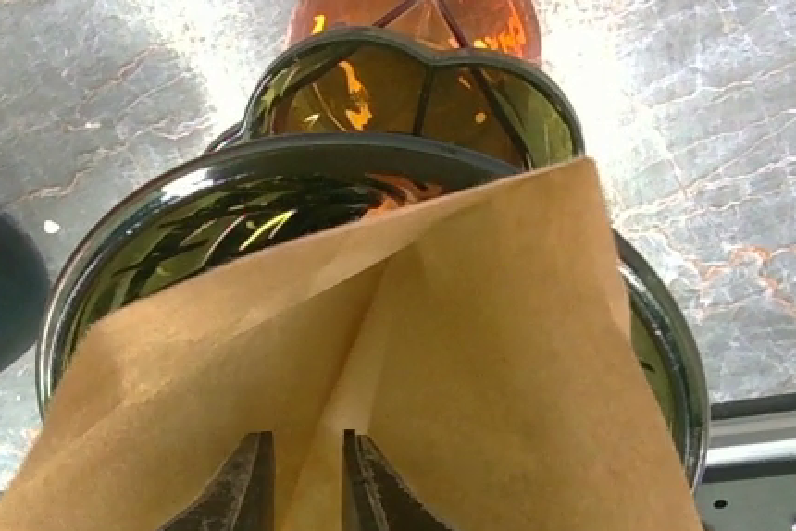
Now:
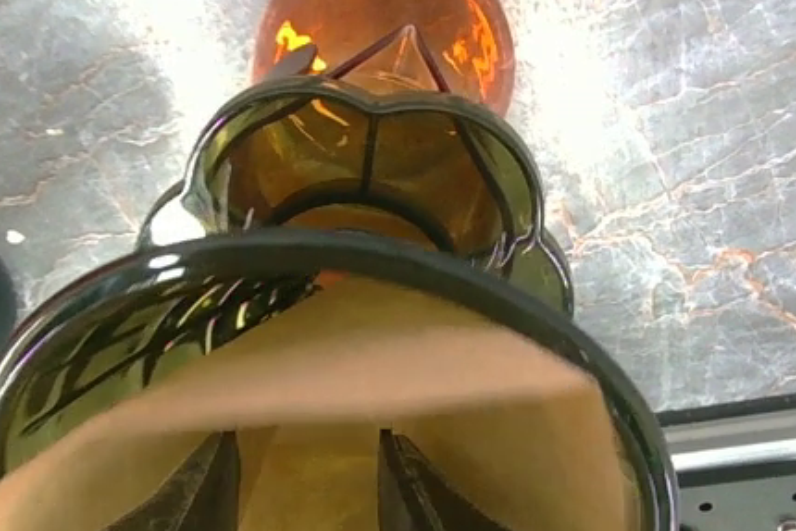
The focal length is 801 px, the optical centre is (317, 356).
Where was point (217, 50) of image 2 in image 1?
[250, 48]
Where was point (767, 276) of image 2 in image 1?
[781, 273]
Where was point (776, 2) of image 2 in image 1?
[789, 4]
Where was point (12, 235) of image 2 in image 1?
[48, 225]
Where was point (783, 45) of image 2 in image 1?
out of view
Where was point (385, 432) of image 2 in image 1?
moved
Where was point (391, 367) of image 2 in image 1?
moved
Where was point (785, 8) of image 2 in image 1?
out of view
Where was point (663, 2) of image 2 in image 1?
[679, 4]
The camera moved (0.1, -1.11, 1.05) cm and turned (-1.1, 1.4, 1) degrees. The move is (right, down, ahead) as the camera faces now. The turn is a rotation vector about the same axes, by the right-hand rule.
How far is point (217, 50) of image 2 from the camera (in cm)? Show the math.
In image 1: (250, 48)
Lens distortion: small
Corrected for the turn = (250, 48) rotated by (1.1, -1.4, -1) degrees = (224, 31)
Shift in y = 31 - 50 = -19 px
Pixels from centre = 31 - 356 = -325 px
Depth = (focal length × move down - pixels from centre × move ahead) / shift = (801 × (-1.11) - (-325) × 1.05) / (-19) = (-889.11 - (-341.25)) / (-19) = -547.86 / (-19) = 28.8 cm
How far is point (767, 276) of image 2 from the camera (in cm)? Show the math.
In image 1: (781, 273)
Lens distortion: small
Corrected for the turn = (781, 273) rotated by (1.1, -1.4, -1) degrees = (755, 251)
Shift in y = 251 - 276 = -25 px
Pixels from centre = 251 - 356 = -105 px
Depth = (focal length × move down - pixels from centre × move ahead) / shift = (801 × (-1.11) - (-105) × 1.05) / (-25) = (-889.11 - (-110.25)) / (-25) = -778.86 / (-25) = 31.2 cm
